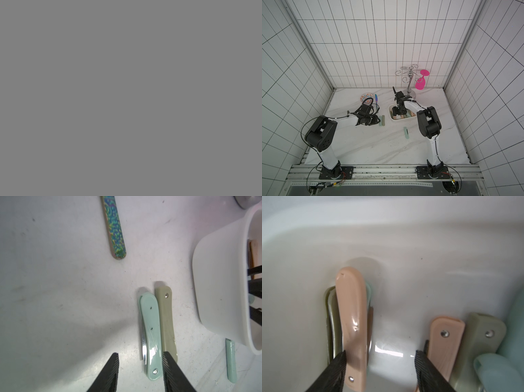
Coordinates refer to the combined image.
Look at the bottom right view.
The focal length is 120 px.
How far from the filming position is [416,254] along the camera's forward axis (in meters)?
0.091

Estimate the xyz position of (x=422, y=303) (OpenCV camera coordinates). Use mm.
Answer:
(24, 7, 98)

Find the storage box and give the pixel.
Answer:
(344, 213)

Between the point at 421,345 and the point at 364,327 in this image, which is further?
the point at 421,345

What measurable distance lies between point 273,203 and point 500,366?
8.57 inches

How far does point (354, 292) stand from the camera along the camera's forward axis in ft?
0.249

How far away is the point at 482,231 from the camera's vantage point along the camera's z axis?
8.5 centimetres

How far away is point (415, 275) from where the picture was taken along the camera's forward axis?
93mm

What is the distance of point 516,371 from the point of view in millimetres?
84

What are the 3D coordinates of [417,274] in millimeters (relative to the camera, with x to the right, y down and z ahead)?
(19, -14, 93)

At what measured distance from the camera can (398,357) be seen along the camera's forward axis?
110 millimetres

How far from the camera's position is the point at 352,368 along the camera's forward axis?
93mm

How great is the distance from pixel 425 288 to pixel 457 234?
41mm

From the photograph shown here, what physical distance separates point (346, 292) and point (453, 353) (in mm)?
90

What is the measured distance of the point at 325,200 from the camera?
90 millimetres

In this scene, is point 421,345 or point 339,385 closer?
point 339,385

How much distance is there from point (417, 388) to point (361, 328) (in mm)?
75
